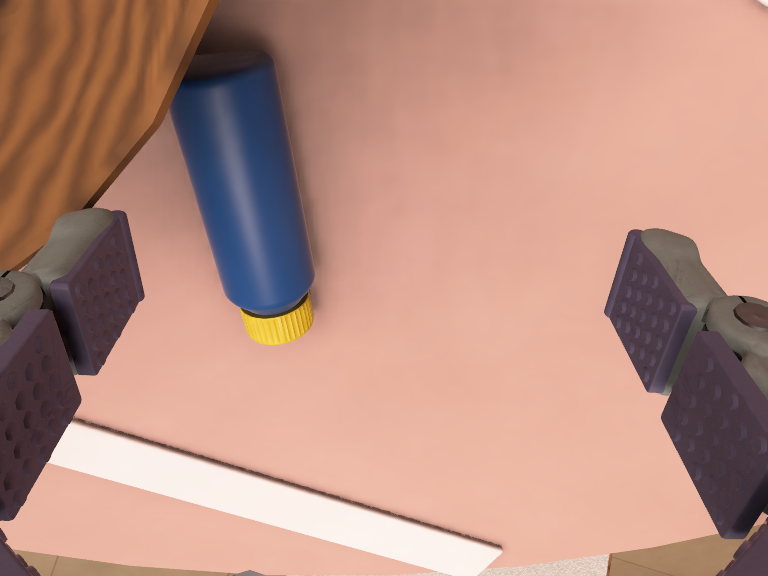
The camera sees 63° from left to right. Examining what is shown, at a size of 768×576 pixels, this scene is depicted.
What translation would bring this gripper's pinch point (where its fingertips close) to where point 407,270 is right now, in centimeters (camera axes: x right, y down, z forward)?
(1.1, -0.1, 11.2)

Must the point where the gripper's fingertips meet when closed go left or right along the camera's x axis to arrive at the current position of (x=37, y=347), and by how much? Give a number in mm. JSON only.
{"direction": "left", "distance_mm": 54}

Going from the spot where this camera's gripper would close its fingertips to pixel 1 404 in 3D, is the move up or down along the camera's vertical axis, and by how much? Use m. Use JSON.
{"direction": "down", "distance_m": 0.023}

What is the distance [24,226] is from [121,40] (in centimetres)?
4.8

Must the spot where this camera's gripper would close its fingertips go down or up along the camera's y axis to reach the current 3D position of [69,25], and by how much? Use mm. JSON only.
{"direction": "up", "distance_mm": 62}

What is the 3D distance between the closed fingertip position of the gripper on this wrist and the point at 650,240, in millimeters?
57

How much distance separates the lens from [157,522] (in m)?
0.351

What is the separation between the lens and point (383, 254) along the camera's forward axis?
24.7 cm

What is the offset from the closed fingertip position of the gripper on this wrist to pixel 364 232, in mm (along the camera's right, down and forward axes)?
(-6, -15, 101)

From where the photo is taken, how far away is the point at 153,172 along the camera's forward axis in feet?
0.743

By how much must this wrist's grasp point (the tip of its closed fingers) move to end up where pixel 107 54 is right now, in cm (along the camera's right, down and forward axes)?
(-6.4, -4.9, 0.7)

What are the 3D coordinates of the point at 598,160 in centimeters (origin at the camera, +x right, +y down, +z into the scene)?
(7.7, -4.6, 22.4)

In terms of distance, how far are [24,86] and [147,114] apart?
0.228ft

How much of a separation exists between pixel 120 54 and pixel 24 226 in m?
0.044

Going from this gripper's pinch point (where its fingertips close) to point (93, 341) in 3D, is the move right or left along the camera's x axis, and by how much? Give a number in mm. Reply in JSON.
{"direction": "left", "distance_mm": 54}

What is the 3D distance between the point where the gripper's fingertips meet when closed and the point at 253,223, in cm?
8.3

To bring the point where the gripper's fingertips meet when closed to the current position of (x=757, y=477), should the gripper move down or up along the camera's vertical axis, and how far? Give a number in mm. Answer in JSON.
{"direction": "down", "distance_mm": 33}

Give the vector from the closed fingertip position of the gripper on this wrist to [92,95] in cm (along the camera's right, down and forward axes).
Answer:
(-6.6, -3.8, 0.5)

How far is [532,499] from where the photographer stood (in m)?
0.340

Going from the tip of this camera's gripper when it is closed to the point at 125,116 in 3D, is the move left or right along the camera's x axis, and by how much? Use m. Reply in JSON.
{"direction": "left", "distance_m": 0.052}
